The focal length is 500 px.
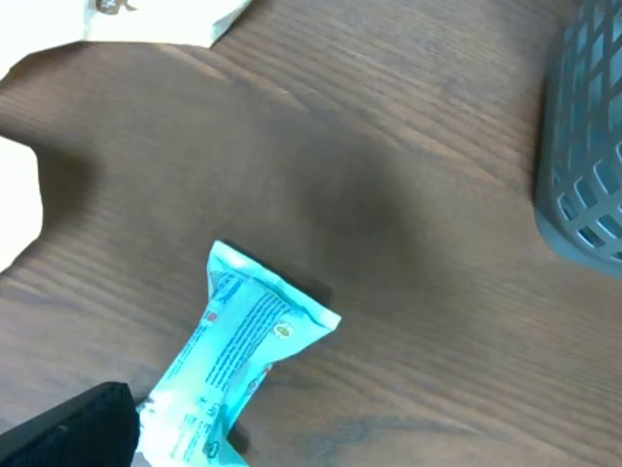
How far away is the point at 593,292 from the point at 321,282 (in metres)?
0.203

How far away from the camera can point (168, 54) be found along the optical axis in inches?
14.36

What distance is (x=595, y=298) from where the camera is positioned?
1.115 ft

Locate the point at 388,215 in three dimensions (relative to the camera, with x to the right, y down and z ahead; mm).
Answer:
(55, -13, 342)

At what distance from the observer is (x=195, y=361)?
24.7 cm

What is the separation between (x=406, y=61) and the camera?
0.396 m

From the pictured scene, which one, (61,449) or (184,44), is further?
(184,44)

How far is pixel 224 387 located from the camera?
246 millimetres

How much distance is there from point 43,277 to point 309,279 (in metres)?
0.151

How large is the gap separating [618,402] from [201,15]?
1.293 ft

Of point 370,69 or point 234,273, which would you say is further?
point 370,69

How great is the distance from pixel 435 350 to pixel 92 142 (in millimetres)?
256

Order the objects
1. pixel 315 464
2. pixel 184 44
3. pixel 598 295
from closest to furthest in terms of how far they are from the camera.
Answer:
pixel 315 464 < pixel 598 295 < pixel 184 44

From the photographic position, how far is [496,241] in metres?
0.346

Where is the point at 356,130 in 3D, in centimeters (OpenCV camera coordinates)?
(3.4, -7.6, 36.4)

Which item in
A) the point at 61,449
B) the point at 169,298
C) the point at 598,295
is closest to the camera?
the point at 61,449

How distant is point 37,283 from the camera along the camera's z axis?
0.295 metres

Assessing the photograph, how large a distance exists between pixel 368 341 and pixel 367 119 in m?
0.165

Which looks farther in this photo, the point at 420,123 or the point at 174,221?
the point at 420,123

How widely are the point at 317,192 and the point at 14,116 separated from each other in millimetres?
194

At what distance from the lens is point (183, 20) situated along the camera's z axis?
36.1 cm

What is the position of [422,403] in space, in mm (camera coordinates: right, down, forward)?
(68, 105, 297)

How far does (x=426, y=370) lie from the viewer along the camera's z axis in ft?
0.999
